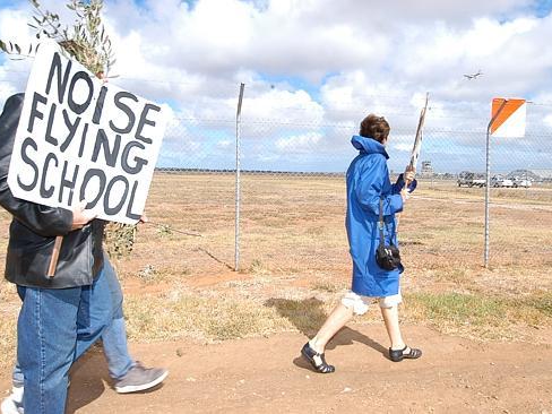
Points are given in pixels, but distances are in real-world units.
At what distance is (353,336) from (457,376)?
1.09m

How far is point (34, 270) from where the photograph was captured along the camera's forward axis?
250 cm

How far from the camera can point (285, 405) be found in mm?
3443

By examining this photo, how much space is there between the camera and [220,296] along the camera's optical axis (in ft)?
20.5

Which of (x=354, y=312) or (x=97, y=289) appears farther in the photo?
(x=354, y=312)

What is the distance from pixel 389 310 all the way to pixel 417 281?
3647mm

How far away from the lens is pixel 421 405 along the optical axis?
3.48m

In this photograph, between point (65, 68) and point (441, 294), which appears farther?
point (441, 294)

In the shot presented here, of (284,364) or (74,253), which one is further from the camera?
(284,364)

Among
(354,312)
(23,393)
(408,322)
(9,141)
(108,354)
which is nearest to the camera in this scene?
(9,141)

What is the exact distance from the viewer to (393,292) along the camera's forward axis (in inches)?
157

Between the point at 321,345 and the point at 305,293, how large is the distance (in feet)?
8.50

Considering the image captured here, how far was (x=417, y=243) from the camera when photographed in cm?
1225

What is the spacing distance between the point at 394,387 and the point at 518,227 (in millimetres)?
14506

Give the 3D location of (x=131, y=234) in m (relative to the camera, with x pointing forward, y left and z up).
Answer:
(4.57, 1.24, -0.24)

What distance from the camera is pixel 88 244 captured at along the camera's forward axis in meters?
2.71

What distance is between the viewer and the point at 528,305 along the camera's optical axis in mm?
5861

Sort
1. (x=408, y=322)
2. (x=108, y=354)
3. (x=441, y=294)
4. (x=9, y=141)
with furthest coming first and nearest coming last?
(x=441, y=294) > (x=408, y=322) > (x=108, y=354) > (x=9, y=141)

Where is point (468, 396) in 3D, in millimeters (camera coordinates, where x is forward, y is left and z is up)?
(3628, -1318, -1295)

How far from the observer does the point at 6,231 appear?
13820 millimetres

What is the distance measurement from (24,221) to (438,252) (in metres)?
9.47

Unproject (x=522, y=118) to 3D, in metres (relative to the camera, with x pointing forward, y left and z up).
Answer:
(7.86, -3.64, 1.31)

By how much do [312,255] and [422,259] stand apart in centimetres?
207
